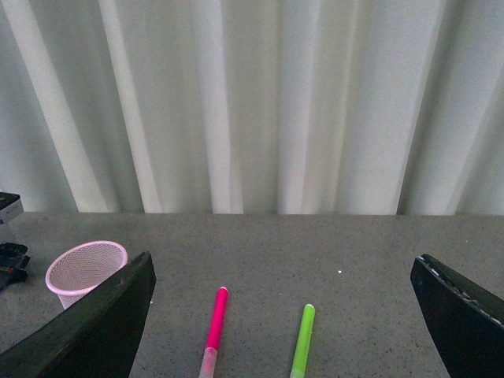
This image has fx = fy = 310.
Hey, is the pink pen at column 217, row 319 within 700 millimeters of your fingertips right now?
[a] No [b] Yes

b

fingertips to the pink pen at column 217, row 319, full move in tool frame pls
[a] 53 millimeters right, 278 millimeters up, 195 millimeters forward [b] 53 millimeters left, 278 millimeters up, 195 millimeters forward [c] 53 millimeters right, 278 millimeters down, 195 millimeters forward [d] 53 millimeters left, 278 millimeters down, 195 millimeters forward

d

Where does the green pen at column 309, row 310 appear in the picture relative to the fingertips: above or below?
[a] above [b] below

b

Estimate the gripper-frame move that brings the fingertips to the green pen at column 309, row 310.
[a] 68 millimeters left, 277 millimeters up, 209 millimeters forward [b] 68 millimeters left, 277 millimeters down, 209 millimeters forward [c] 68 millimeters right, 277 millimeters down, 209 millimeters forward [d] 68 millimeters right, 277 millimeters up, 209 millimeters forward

c

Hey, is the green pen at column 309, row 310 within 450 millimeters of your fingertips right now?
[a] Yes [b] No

a

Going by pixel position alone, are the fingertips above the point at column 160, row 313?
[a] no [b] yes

b

